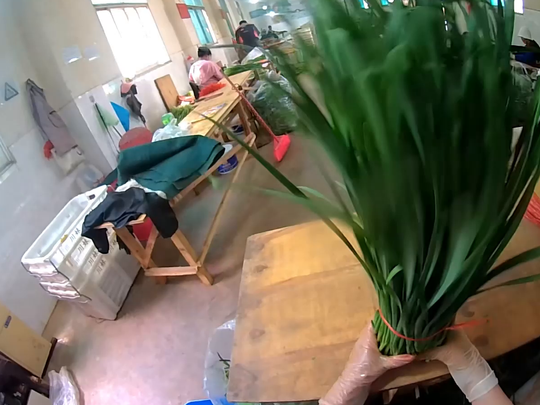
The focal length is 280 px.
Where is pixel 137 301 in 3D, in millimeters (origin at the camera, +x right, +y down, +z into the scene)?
(-812, 593, 1481)

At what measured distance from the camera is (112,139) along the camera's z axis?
2.354 m

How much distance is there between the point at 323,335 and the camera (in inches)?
18.66

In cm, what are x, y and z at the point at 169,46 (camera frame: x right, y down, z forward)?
(-176.6, -282.0, 419.0)

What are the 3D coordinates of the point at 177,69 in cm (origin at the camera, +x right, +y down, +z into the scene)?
(-159.8, -236.7, 430.8)

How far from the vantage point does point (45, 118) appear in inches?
67.49

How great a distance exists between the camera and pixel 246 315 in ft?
1.847

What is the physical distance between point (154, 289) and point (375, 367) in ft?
4.849

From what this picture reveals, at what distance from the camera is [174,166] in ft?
4.259

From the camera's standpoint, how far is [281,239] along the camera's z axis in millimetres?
703

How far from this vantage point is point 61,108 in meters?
1.943

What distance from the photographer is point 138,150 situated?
1273mm

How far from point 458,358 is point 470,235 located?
0.279 metres

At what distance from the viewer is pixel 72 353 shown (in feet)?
4.104

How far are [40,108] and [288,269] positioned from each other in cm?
245.4

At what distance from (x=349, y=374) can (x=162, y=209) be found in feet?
3.140
